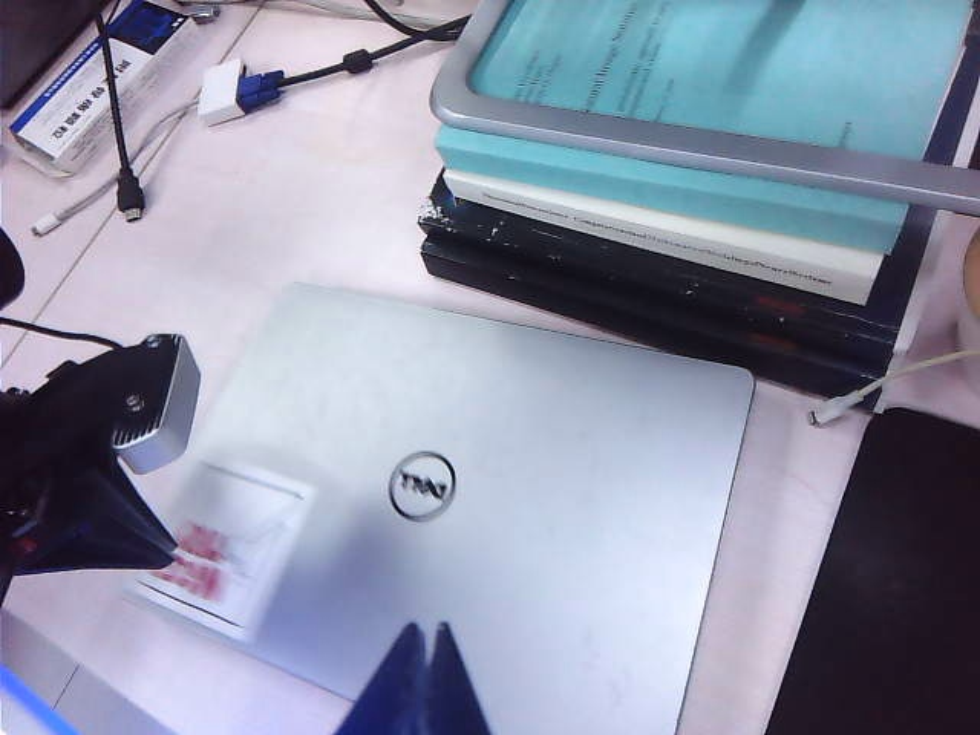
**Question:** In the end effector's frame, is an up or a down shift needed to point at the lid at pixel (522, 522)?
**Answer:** down

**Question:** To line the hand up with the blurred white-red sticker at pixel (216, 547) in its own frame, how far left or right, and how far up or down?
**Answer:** left by 0.169 m, down by 0.238 m

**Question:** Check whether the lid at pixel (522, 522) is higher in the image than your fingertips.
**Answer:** yes

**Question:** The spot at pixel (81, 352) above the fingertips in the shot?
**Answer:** yes

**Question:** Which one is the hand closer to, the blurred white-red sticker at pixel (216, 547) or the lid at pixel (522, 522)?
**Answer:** lid

